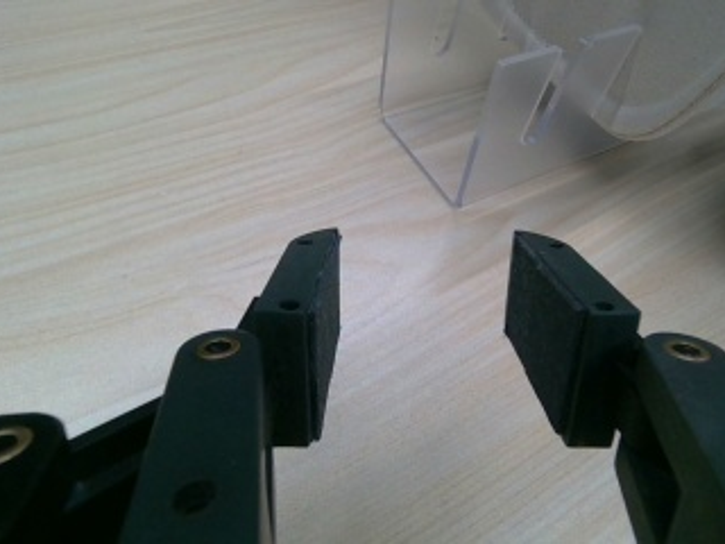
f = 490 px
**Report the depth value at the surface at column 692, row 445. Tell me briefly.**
Roughly 0.05 m.

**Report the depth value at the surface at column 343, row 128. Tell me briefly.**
Roughly 0.23 m.

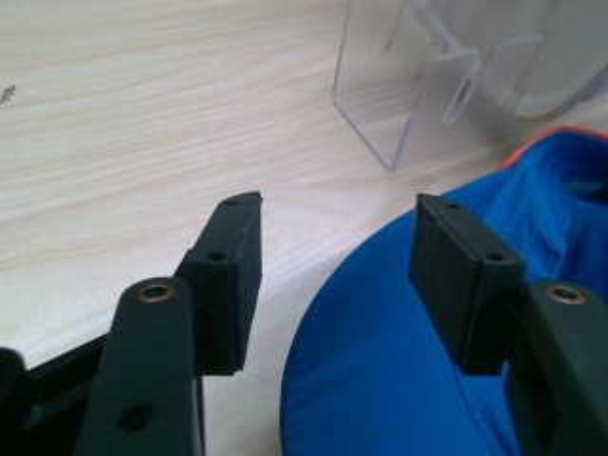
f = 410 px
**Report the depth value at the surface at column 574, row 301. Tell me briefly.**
Roughly 0.07 m.

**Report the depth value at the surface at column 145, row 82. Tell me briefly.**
Roughly 0.25 m.

